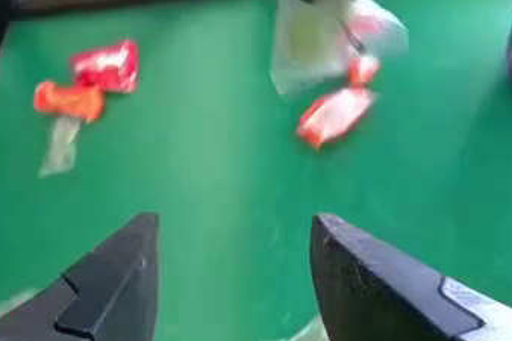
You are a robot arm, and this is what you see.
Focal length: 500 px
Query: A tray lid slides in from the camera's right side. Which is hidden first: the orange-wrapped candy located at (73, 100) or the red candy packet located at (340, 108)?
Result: the red candy packet
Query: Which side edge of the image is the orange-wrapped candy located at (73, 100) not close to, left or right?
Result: right
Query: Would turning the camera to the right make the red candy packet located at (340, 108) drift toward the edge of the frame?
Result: no
